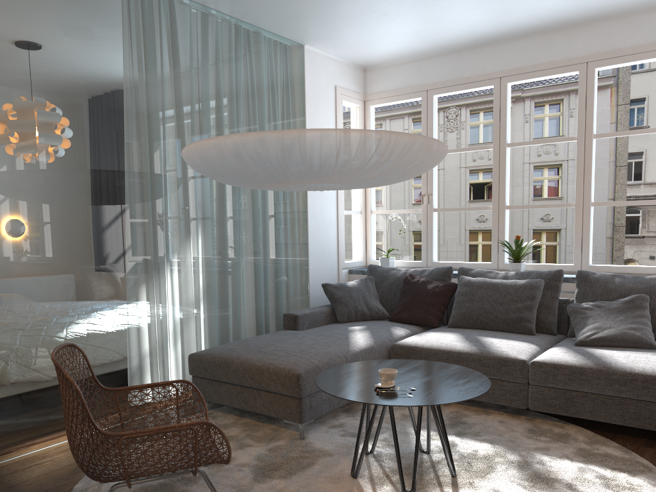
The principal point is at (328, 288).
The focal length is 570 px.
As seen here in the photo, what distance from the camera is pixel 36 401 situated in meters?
3.16

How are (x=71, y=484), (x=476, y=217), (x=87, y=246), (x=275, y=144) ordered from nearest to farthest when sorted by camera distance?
1. (x=275, y=144)
2. (x=71, y=484)
3. (x=87, y=246)
4. (x=476, y=217)

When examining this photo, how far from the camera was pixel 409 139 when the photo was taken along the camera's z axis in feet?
8.61

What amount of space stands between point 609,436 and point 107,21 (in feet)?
12.5

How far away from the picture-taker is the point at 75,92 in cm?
326

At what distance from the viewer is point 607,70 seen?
52649 millimetres

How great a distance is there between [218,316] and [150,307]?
0.62 metres

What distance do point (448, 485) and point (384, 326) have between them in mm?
1917

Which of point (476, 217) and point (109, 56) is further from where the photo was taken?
point (476, 217)

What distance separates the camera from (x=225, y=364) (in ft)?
11.7

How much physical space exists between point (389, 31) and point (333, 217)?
1.66 metres

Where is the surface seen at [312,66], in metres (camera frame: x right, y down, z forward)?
(-0.13, -1.95, 4.99)

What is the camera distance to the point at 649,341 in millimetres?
3468

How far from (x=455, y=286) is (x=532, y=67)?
76.1 inches

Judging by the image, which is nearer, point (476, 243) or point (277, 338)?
point (277, 338)

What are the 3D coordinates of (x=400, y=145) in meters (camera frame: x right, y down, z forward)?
(0.33, -0.66, 2.62)

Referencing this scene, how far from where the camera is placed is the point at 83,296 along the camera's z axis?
3355mm

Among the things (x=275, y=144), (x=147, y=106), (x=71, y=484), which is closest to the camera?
(x=275, y=144)

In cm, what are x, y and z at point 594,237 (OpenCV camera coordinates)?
(2564, -486, 5444)

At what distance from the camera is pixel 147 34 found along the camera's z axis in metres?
3.62

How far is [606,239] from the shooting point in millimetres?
53747

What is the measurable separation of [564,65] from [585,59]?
16 centimetres

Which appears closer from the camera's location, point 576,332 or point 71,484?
point 71,484
